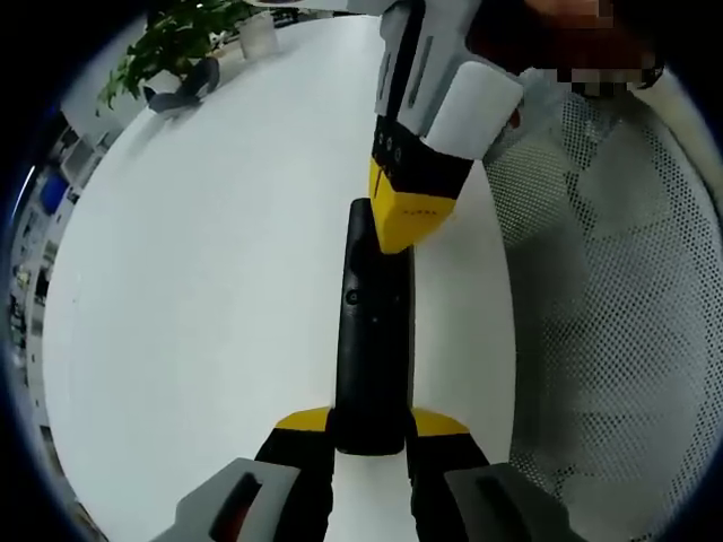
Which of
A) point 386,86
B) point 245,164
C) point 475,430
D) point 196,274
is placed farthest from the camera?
point 245,164

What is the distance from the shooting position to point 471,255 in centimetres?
15.1

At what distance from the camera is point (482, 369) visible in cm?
13.0

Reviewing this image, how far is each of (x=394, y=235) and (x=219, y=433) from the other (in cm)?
16.9

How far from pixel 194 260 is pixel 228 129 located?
187 millimetres

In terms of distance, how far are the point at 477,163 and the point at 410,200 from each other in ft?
0.48

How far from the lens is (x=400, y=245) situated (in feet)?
0.35

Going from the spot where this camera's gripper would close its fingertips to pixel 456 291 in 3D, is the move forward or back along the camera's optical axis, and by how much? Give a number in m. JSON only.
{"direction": "forward", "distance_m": 0.020}

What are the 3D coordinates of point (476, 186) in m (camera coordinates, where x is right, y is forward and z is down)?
(0.083, 0.168, -0.082)

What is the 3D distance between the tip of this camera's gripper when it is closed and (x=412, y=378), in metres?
0.03

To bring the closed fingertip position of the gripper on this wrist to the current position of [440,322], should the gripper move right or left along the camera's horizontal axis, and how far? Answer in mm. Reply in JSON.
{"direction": "right", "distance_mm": 43}

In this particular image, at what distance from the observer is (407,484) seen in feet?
0.36

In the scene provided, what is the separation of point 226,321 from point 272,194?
4.08 inches

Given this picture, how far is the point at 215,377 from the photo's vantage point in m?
0.13

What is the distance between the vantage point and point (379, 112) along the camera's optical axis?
0.08 meters

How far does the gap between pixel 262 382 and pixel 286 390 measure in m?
0.02

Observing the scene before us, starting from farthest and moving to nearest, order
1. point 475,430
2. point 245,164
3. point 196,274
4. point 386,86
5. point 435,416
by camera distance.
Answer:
1. point 245,164
2. point 196,274
3. point 475,430
4. point 435,416
5. point 386,86

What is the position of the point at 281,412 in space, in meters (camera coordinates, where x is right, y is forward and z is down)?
(-0.056, 0.125, 0.075)

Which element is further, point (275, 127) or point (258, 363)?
point (275, 127)

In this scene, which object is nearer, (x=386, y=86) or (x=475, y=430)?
(x=386, y=86)

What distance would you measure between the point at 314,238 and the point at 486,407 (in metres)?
0.16

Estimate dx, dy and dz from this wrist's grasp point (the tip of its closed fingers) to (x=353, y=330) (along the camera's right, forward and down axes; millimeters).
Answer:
(-8, 4, -28)

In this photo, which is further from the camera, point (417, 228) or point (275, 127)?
point (275, 127)

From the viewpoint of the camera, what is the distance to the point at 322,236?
6.18 inches

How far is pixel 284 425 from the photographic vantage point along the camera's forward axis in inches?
3.19

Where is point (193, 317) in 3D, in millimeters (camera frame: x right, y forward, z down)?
(-134, 142, 22)

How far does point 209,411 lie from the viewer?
0.12 meters
